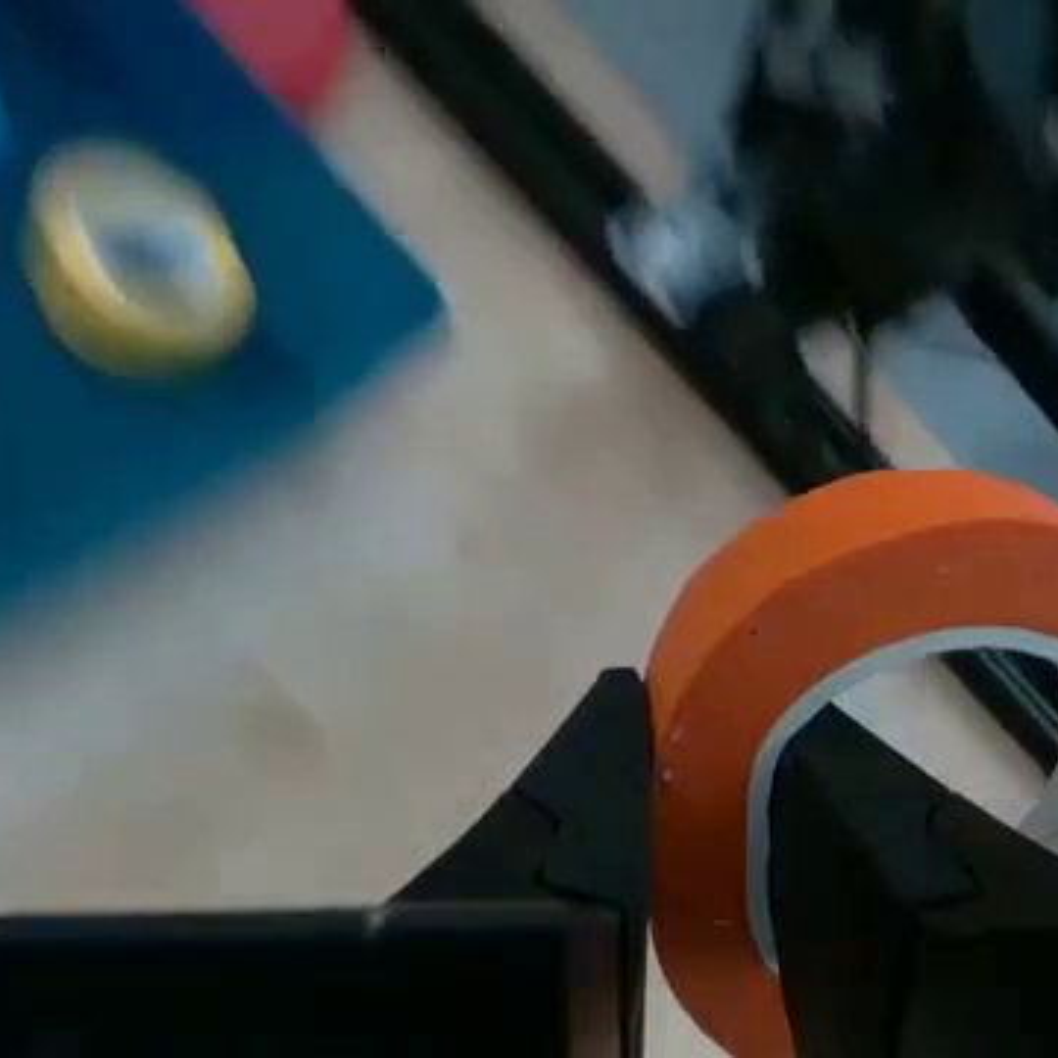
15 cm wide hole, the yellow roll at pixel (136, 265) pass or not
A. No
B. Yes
B.
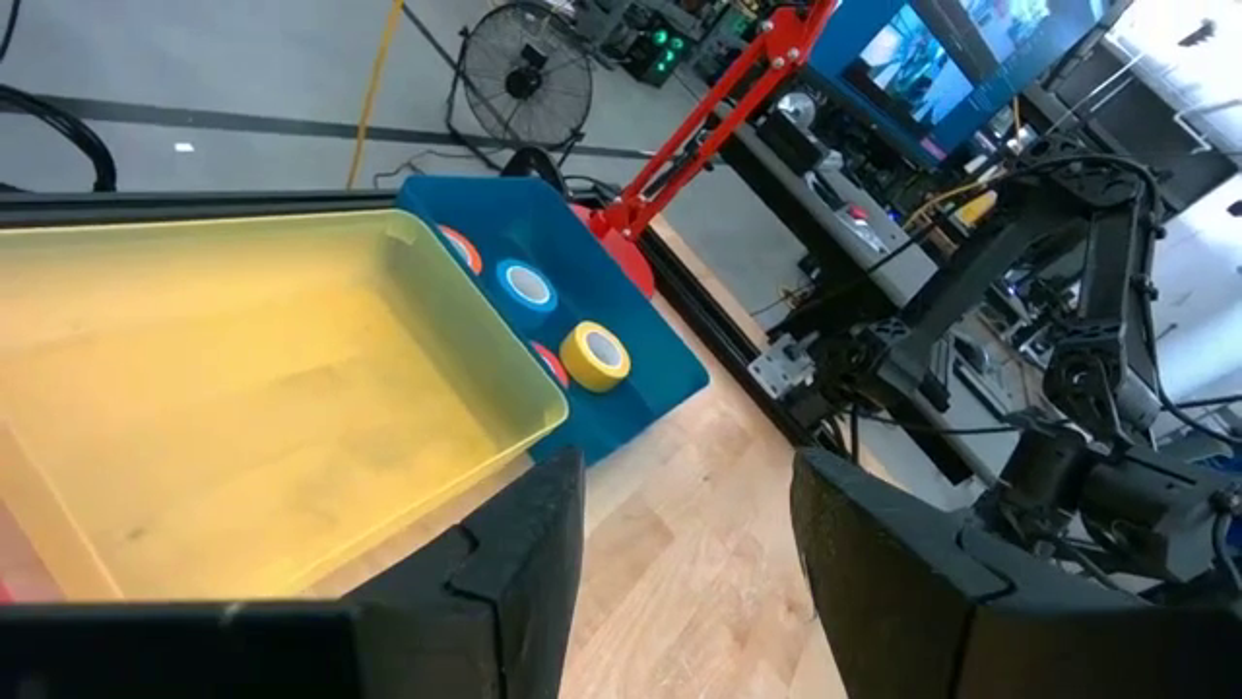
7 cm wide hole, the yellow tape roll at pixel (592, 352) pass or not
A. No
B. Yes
B.
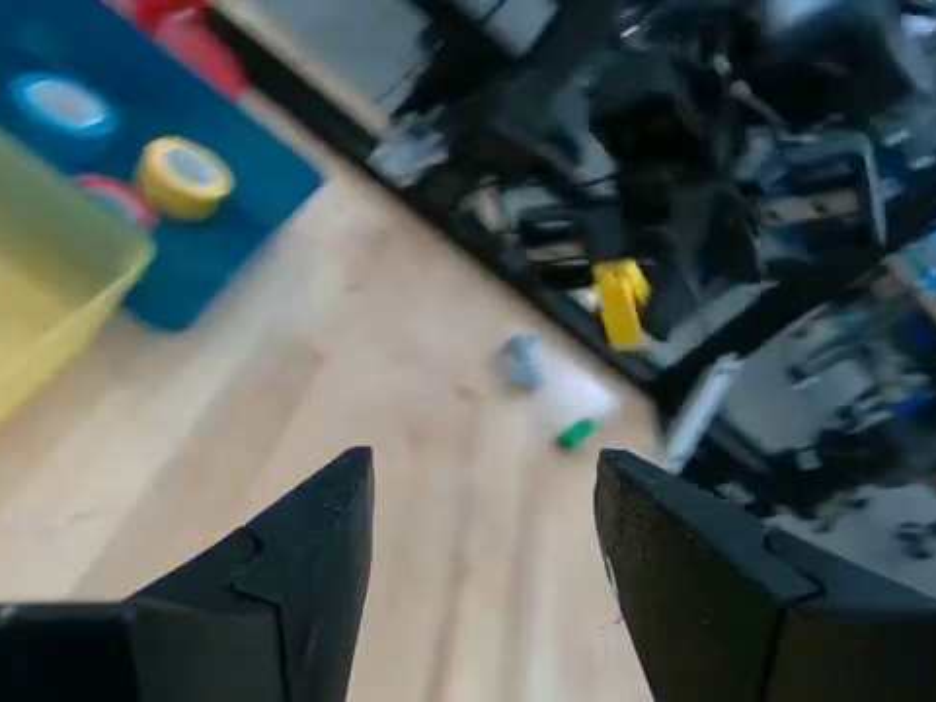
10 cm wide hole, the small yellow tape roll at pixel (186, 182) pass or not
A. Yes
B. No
A.
